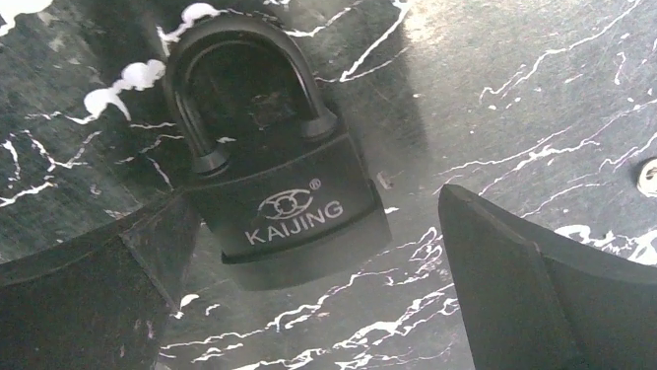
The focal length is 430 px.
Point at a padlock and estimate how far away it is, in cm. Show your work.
Pixel: (280, 189)
Edges: (197, 23), (323, 277)
Size in the image = √((323 − 197)² + (277 − 23)²) = 284 px
Actual size ≈ 8.6 cm
Depth = focal length × actual size / size in the image = 430 × 8.6 / 284 = 13.0 cm
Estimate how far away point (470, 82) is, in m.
0.144
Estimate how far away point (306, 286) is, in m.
0.192
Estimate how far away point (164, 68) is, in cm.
12.7
